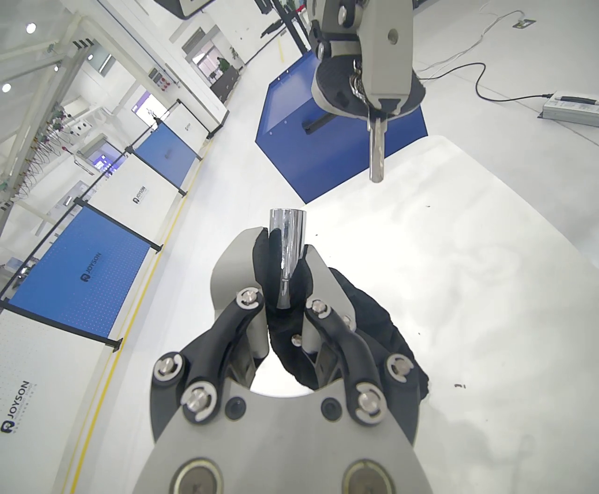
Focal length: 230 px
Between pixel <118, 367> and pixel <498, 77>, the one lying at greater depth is pixel <118, 367>.
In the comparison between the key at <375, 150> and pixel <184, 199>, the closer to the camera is the key at <375, 150>.
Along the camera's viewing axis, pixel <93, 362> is 2.24 m out.
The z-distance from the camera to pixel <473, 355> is 0.27 m.
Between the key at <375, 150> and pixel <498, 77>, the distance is 2.03 m.
